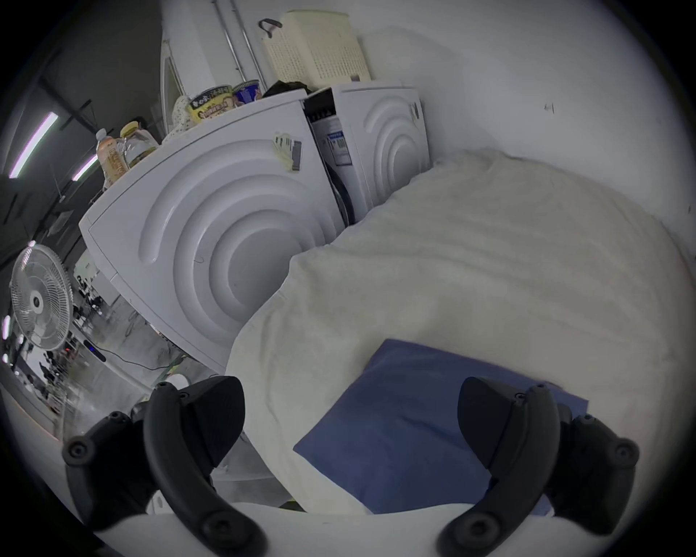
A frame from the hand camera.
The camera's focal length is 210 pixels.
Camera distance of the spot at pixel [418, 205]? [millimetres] 428 millimetres
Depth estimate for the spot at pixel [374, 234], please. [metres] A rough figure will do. 0.40 metres
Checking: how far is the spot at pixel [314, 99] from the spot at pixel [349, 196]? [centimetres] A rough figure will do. 33 centimetres
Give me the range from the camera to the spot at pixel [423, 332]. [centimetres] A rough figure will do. 23 centimetres
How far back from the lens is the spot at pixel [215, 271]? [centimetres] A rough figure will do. 38 centimetres
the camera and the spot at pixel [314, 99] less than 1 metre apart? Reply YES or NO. YES
